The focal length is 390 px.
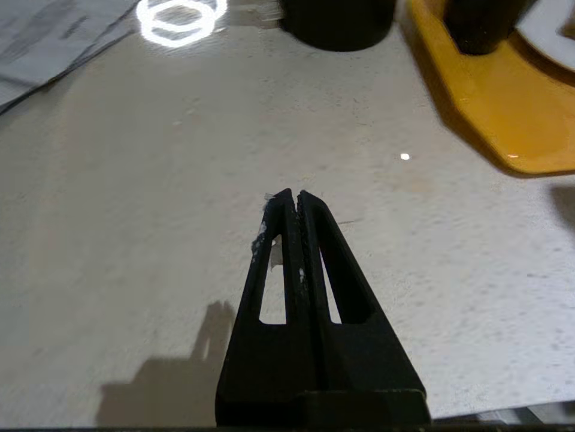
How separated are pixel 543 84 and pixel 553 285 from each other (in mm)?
227

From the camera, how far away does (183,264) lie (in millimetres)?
298

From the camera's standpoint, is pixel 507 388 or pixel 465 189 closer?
pixel 507 388

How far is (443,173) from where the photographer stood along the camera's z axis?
35.4 centimetres

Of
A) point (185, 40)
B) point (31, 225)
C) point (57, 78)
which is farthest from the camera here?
point (185, 40)

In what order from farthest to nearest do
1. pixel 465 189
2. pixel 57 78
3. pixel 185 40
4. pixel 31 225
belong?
pixel 185 40
pixel 57 78
pixel 465 189
pixel 31 225

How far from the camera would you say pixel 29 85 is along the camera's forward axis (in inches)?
14.82

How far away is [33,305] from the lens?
276 millimetres

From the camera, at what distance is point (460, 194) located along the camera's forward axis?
0.34 meters

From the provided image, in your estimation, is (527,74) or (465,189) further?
(527,74)

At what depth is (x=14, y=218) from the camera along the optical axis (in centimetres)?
31.0

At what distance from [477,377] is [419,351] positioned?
0.135 ft

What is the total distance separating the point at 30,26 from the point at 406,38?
43.8 centimetres

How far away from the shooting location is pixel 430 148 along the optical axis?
1.204 feet

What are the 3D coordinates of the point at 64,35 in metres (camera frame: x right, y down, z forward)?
(-0.256, -0.207, 0.422)

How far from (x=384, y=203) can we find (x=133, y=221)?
8.37 inches

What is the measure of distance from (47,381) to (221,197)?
188 mm

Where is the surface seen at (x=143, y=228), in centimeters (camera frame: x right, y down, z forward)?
(-12.0, 1.0, 31.1)

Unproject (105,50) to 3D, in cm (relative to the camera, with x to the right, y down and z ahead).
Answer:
(-20.6, -18.6, 41.8)

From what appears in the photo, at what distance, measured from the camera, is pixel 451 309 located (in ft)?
0.97

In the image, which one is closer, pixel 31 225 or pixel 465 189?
pixel 31 225

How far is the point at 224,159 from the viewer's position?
13.78 inches

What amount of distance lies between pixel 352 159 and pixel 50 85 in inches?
12.68
